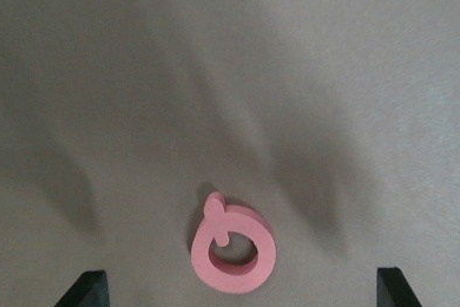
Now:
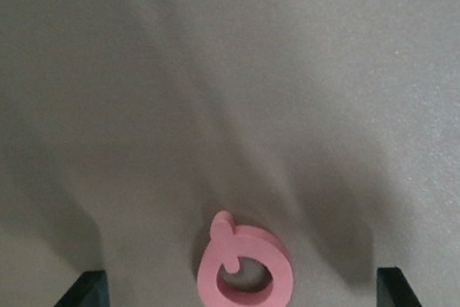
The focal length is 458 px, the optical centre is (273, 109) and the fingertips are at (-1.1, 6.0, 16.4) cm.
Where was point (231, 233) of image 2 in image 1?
[223, 211]
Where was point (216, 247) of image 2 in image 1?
[209, 223]
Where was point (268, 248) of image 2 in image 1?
[254, 225]
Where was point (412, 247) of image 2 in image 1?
[381, 227]
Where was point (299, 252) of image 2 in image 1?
[281, 228]
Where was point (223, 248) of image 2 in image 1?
[215, 224]
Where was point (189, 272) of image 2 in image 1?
[184, 245]
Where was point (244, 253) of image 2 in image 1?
[234, 229]
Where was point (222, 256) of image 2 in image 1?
[214, 232]
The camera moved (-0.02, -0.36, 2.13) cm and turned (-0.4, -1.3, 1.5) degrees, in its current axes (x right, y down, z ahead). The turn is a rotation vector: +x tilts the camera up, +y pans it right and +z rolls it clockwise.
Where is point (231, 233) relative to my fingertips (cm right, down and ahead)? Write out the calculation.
Same point in image 1: (223, 211)
Lens distortion: small
With the camera's turn undone = (223, 211) rotated by (0.4, 1.3, -1.5) degrees = (236, 209)
Disparity in y = 209 - 233 = -24 px
Pixels from centre = 209 - 109 = 100 px
Depth = (focal length * move down - pixels from centre * move ahead) / disparity = (458 * (-0.36) - 100 * 2.13) / (-24) = (-164.88 - 213) / (-24) = -377.88 / (-24) = 15.7 cm
Right of the camera = (x - centre x) * depth / focal length = (231 - 273) * 15.7 / 458 = -1.4 cm
Down from the camera = (y - centre y) * depth / focal length = (233 - 109) * 15.7 / 458 = 4.3 cm
Offset = (right, down, depth) - fingertips = (-1.4, 4.3, 15.7) - (-1.1, 6.0, 16.4) = (-0.3, -1.7, -0.7) cm
Between the fingers? maybe
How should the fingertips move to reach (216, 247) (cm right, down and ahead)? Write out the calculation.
Same point in image 1: (209, 223)
Lens distortion: small
With the camera's turn undone = (209, 223) rotated by (0.4, 1.3, -1.5) degrees = (223, 221)
Disparity in y = 221 - 247 = -26 px
Pixels from centre = 221 - 109 = 112 px
Depth = (focal length * move down - pixels from centre * move ahead) / disparity = (458 * (-0.36) - 112 * 2.13) / (-26) = (-164.88 - 238.56) / (-26) = -403.44 / (-26) = 15.5 cm
Right of the camera = (x - centre x) * depth / focal length = (216 - 273) * 15.5 / 458 = -1.9 cm
Down from the camera = (y - centre y) * depth / focal length = (247 - 109) * 15.5 / 458 = 4.7 cm
Offset = (right, down, depth) - fingertips = (-1.9, 4.7, 15.5) - (-1.1, 6.0, 16.4) = (-0.8, -1.3, -0.9) cm
Between the fingers? maybe
